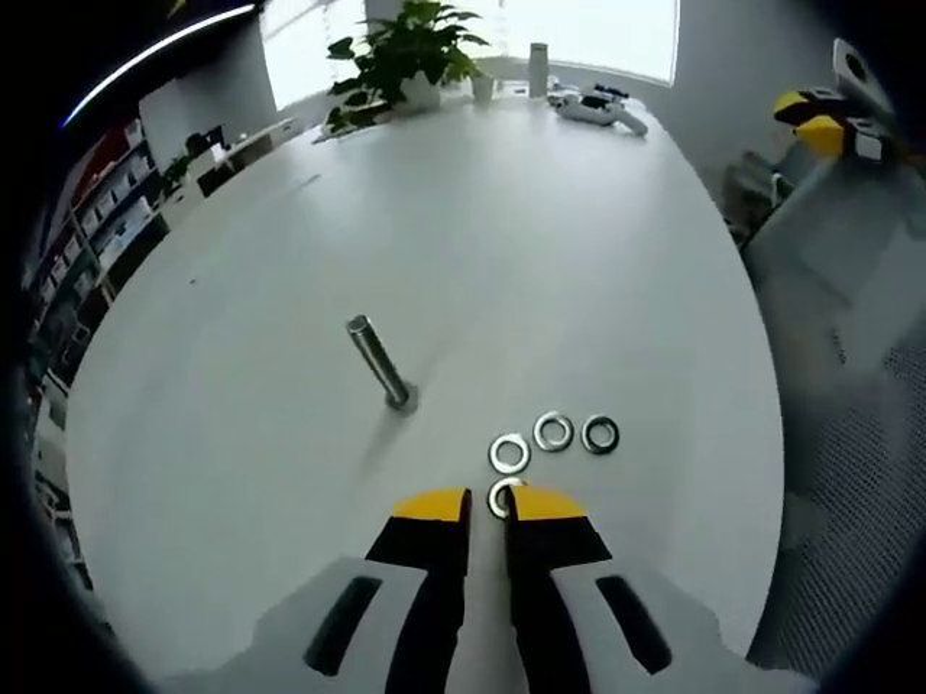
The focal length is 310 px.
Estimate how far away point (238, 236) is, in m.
0.297
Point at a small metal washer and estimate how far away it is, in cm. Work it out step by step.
Pixel: (507, 469)
Edges: (489, 453), (530, 453)
Apparent size = 530 - 489 = 41 px
True size ≈ 1.8 cm
Depth = focal length * true size / apparent size = 310 * 1.8 / 41 = 13.6 cm
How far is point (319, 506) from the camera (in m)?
0.120
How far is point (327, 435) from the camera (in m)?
0.141
